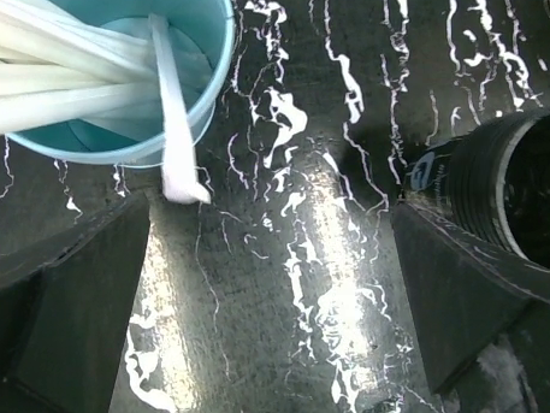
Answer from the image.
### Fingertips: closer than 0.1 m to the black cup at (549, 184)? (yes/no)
No.

